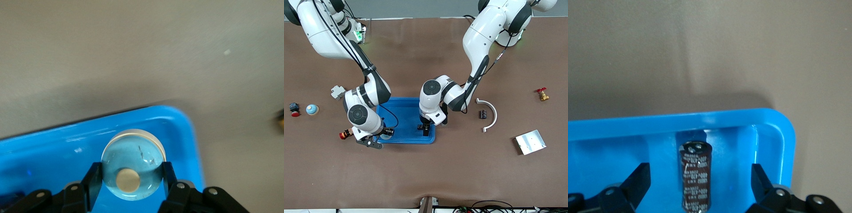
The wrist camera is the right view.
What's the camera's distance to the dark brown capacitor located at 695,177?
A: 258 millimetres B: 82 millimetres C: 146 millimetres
C

